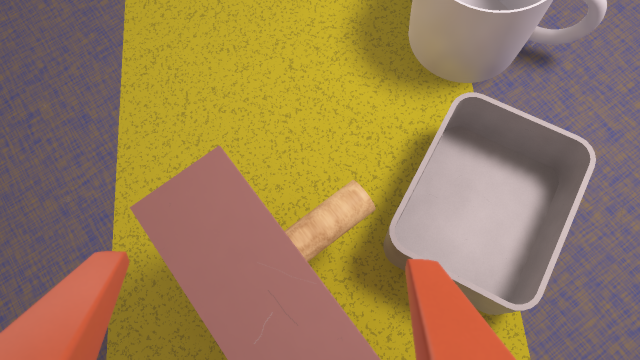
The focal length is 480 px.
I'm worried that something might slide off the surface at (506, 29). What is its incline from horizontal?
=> 90 deg.
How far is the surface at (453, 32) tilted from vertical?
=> 0 deg.
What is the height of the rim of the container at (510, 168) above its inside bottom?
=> 1.7 in.
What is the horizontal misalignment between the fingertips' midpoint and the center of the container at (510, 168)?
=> 4.7 in.
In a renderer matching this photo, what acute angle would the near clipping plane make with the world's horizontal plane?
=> 19 deg.
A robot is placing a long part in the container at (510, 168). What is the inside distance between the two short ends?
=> 4.1 in.
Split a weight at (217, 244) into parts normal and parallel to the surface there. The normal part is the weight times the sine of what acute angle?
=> 90 deg.
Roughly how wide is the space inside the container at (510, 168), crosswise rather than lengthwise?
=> 3.2 in.
